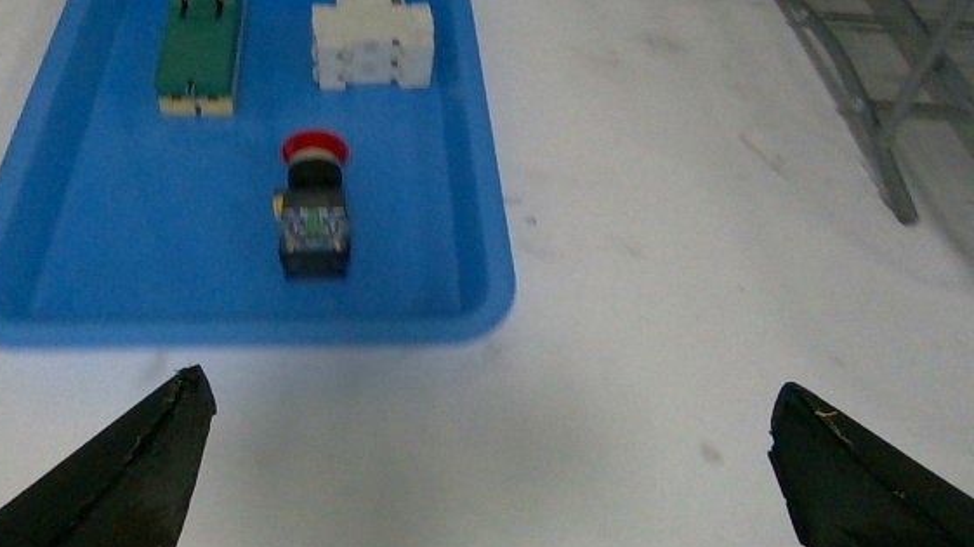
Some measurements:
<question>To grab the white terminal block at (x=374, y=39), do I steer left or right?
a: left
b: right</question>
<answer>a</answer>
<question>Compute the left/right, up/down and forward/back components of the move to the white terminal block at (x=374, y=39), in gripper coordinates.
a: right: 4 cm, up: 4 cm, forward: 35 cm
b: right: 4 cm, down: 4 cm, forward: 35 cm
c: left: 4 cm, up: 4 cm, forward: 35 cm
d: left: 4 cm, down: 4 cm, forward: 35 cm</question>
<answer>d</answer>
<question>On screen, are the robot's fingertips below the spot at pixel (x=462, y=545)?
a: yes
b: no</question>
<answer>b</answer>
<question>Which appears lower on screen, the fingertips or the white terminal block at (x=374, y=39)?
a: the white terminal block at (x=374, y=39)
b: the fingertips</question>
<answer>b</answer>
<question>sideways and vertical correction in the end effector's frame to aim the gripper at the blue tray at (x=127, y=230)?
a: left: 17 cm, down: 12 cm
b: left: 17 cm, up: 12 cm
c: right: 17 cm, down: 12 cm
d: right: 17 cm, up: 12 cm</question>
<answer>a</answer>
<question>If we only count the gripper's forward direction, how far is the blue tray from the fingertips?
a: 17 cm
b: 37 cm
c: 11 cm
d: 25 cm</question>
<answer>d</answer>
